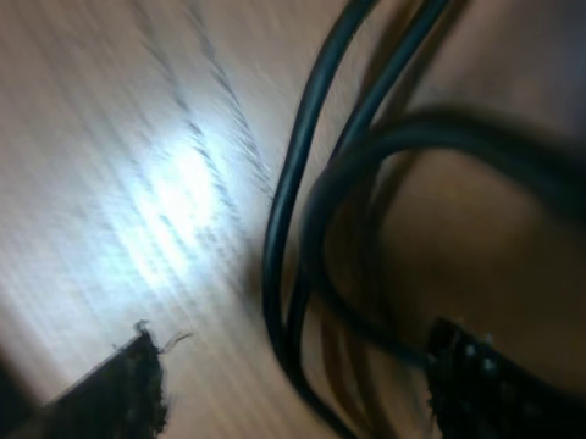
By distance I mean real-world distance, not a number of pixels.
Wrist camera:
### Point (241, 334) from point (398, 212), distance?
60 mm

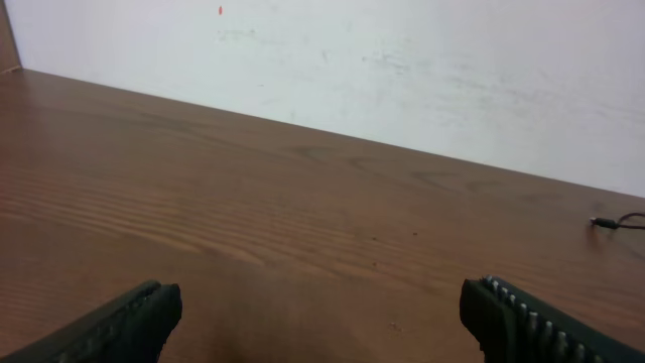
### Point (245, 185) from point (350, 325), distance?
227 mm

